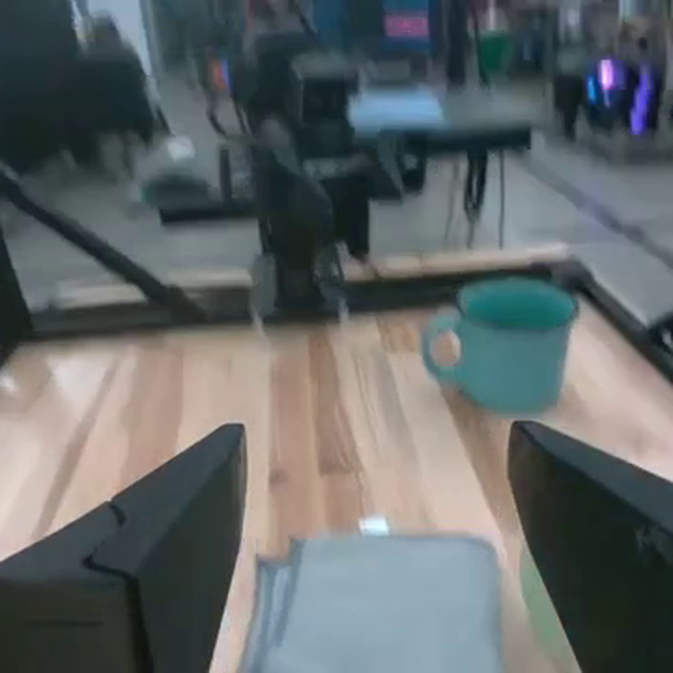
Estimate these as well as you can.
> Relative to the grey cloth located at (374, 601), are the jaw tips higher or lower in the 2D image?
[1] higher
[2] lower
1
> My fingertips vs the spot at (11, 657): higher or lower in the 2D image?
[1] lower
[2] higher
2
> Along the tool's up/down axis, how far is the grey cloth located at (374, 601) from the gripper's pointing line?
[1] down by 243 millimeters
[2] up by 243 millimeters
1
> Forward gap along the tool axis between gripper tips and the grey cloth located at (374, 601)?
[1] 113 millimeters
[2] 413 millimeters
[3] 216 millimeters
3
